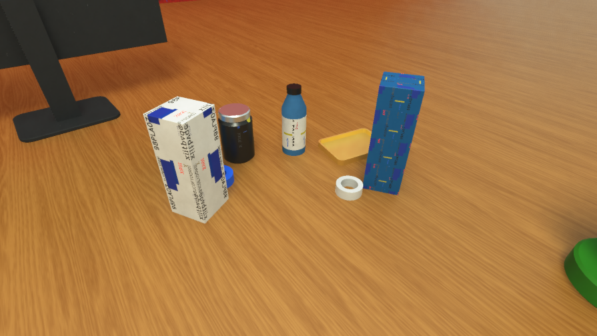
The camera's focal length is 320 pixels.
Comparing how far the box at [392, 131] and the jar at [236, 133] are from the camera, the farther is the jar.
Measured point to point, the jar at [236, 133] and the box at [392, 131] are 29.4 centimeters apart.
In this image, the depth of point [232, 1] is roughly 247.1 centimeters.
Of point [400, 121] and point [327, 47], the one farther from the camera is point [327, 47].
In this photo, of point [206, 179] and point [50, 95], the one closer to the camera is point [206, 179].
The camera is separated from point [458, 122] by 83.8 centimeters.
